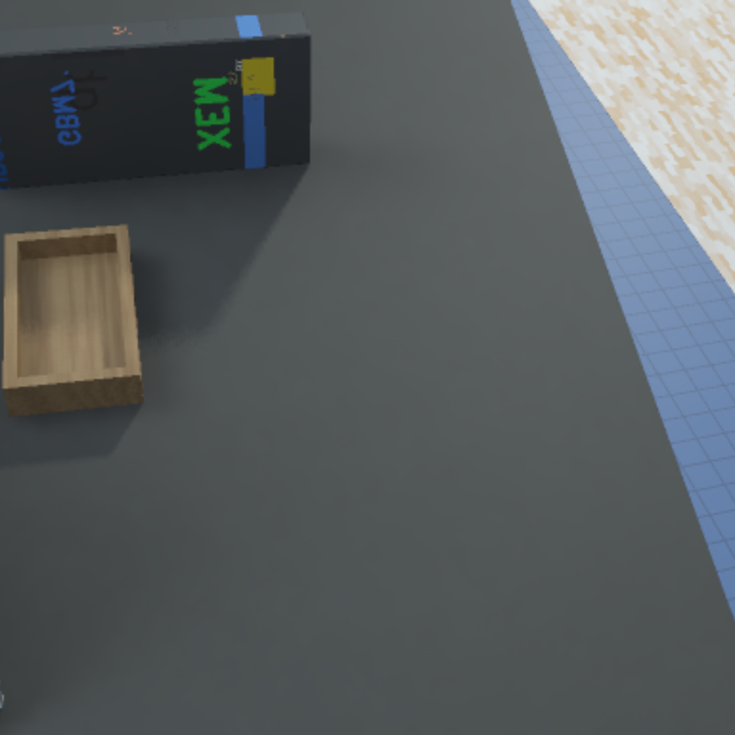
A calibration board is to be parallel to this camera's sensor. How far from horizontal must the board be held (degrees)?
45

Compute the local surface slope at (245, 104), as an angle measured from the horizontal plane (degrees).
90

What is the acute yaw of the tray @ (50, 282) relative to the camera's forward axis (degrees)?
13

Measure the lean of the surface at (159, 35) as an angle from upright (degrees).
88

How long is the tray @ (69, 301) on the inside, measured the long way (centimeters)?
6.3

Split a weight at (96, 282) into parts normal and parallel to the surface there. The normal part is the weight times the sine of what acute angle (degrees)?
90

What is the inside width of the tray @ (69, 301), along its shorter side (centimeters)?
3.1

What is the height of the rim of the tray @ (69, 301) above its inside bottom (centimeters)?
0.8

